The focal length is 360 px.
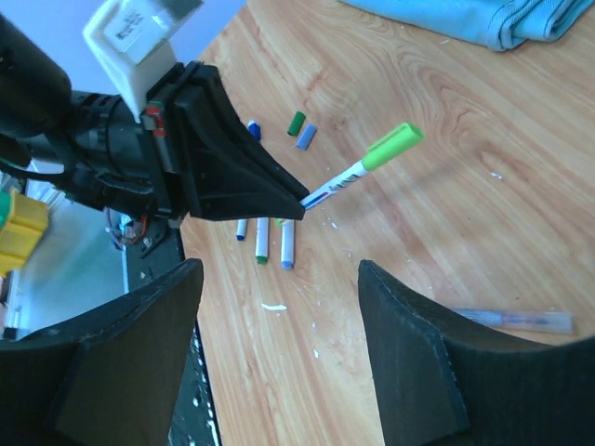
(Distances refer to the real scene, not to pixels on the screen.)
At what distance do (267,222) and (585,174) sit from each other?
0.296 meters

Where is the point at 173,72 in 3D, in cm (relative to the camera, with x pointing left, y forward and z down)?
(7.6, 22.4, -9.3)

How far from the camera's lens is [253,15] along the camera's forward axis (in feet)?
2.084

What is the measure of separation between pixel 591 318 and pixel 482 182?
0.121 meters

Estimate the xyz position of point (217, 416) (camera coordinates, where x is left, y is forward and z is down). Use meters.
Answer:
(0.081, 0.376, 0.205)

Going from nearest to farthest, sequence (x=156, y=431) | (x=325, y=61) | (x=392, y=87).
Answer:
(x=156, y=431)
(x=392, y=87)
(x=325, y=61)

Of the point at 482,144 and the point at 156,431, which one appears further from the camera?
the point at 482,144

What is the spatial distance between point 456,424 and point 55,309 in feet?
2.661

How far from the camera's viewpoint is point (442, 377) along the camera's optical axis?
65 mm

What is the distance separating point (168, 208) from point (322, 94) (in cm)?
27.4

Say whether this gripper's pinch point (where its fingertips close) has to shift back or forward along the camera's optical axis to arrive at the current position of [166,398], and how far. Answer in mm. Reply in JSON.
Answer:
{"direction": "back", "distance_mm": 42}

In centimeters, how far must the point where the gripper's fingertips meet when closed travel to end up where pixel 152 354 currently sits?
6.4

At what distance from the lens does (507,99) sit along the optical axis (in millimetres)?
307

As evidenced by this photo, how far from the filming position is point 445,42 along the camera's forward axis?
36.7 centimetres

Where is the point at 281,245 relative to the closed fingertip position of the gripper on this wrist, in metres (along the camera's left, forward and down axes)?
(0.009, 0.256, 0.008)

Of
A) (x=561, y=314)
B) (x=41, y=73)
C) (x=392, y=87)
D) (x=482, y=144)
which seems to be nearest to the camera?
(x=41, y=73)

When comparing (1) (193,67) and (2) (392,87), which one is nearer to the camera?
(1) (193,67)

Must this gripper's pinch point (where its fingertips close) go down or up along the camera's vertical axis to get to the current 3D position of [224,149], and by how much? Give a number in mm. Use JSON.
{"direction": "up", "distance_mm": 66}

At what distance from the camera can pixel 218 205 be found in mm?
278

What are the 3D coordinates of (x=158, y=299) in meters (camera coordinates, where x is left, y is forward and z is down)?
(0.038, 0.100, 0.022)

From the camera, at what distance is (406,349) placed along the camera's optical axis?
86mm

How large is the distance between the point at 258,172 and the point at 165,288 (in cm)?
15.8

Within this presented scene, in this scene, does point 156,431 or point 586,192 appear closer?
point 156,431

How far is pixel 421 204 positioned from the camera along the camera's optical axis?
0.322m

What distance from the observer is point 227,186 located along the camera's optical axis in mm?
266

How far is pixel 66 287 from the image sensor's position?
69.8cm

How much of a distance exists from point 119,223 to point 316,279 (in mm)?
446
